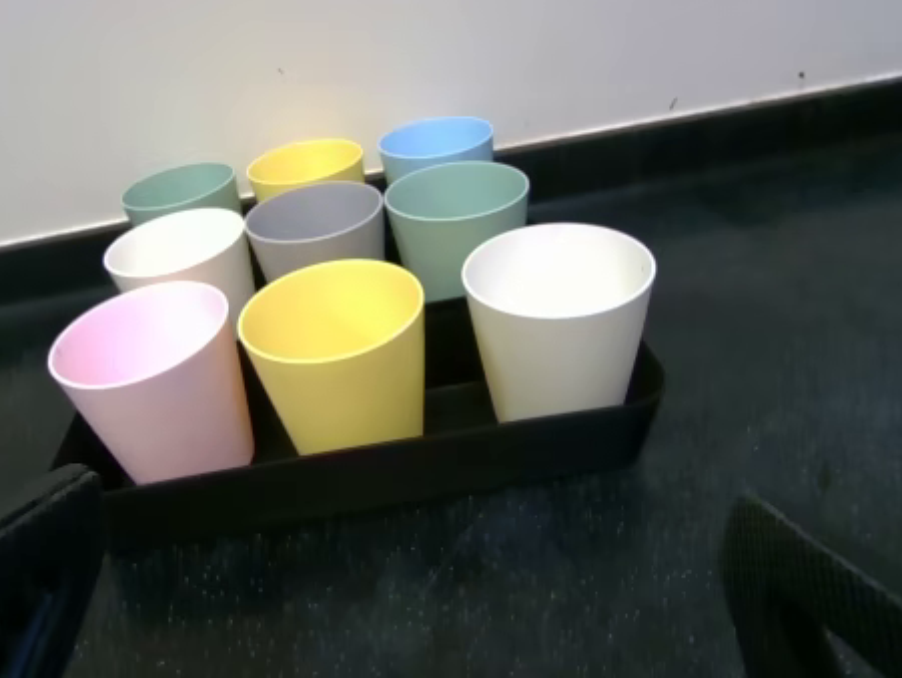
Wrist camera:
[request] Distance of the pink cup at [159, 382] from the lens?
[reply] 0.245 m
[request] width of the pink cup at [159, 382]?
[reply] 0.066 m
